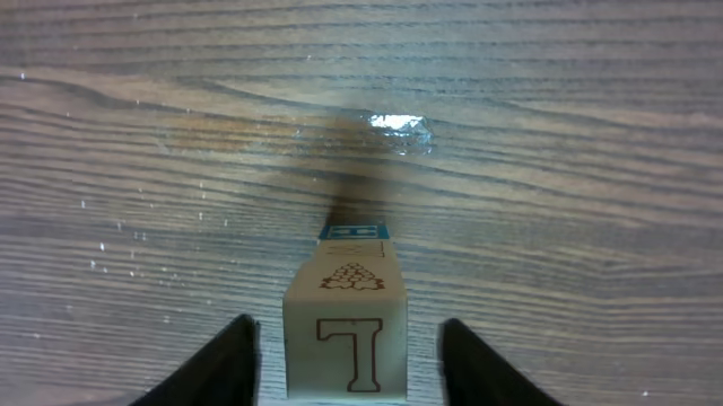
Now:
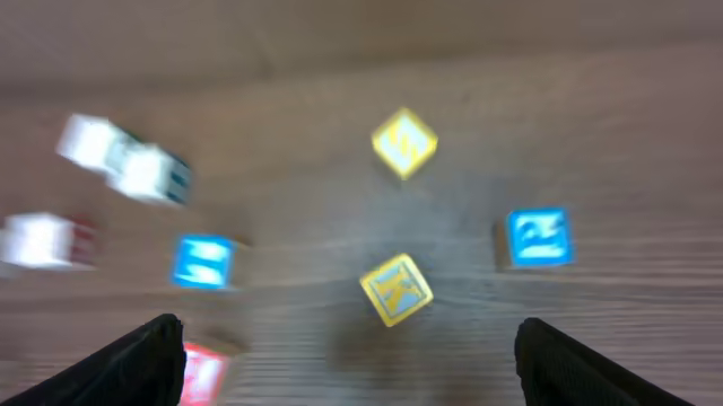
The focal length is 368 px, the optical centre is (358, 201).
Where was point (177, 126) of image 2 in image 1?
out of view
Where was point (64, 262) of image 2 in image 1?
out of view
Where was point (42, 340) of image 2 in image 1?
out of view
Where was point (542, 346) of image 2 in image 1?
on the gripper
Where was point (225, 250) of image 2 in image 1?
out of view
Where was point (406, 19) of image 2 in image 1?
out of view
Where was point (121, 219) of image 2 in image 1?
out of view
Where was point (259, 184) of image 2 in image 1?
out of view
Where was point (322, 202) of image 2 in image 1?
out of view
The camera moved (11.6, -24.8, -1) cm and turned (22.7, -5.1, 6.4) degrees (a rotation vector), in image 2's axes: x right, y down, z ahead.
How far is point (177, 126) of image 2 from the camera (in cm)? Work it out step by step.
Match in image 1: out of view, so can't triangulate
Depth ≈ 27.9 cm
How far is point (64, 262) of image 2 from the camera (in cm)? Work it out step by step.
Match in image 1: out of view, so can't triangulate
Depth ≈ 23.6 cm
